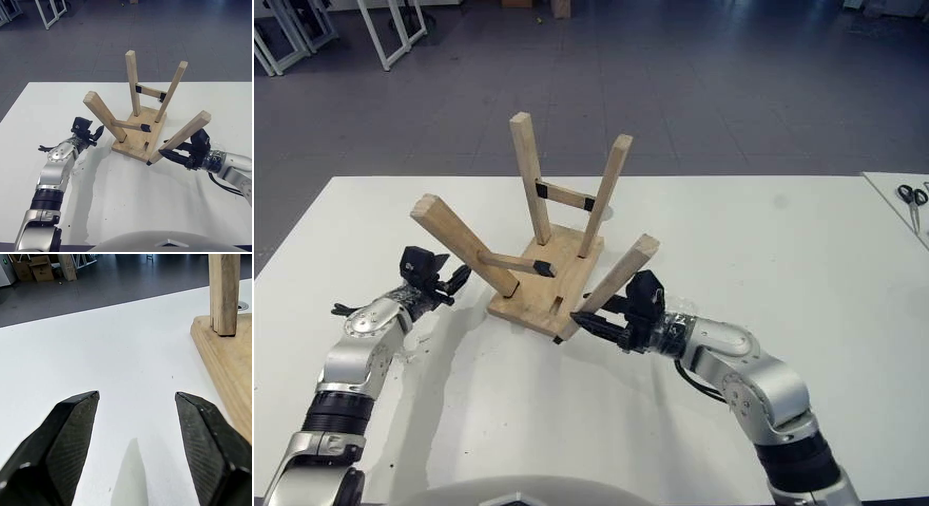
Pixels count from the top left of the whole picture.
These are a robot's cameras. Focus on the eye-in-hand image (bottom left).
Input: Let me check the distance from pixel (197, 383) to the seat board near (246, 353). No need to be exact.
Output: 0.06 metres
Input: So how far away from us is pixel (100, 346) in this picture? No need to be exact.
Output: 0.25 metres
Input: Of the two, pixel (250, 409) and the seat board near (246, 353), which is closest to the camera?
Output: Pixel (250, 409)
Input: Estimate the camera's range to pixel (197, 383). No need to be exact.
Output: 0.17 metres
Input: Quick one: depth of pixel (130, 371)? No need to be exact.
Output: 0.20 metres
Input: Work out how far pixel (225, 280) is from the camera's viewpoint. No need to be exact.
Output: 0.17 metres
